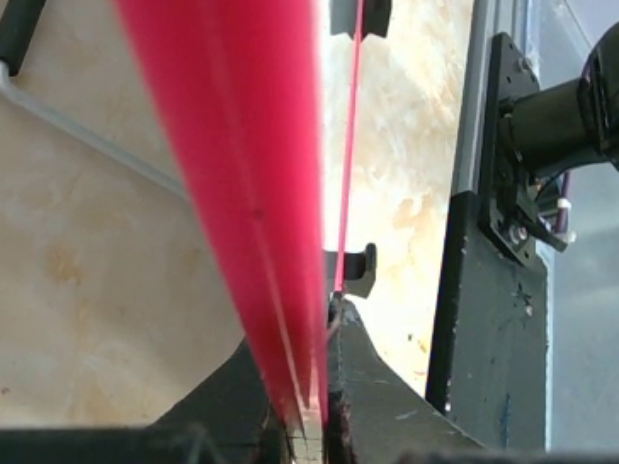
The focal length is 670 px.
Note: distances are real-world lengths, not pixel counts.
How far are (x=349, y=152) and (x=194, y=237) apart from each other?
114 millimetres

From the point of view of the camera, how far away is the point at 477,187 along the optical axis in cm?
43.3

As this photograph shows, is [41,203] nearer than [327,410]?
No

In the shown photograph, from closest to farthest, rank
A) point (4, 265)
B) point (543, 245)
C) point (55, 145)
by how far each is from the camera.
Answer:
point (4, 265), point (55, 145), point (543, 245)

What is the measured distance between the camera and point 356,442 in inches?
2.96

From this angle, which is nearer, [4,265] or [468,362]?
[4,265]

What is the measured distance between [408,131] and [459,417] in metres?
0.163

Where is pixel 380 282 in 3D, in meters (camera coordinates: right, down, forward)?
(0.035, 0.026, 0.336)

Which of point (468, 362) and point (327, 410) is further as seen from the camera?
point (468, 362)

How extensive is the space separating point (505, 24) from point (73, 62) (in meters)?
0.416

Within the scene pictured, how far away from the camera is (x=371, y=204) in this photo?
0.344 meters

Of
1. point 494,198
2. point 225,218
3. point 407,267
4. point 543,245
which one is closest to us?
point 225,218

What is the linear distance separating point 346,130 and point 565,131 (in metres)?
0.186

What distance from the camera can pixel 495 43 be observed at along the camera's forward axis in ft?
1.653

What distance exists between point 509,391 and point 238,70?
1.299 feet

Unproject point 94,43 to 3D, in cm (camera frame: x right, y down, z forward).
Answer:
(-7.5, -6.6, 23.0)

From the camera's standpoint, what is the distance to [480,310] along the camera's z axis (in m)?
0.401

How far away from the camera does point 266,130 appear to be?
0.054m

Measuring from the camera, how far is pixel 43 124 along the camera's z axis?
20.8 cm

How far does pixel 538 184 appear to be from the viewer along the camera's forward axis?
48.6 cm

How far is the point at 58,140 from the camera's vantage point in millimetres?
211

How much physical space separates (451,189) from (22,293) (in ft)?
0.976

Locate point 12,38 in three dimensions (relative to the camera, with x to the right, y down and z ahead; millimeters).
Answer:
(-91, -59, 200)
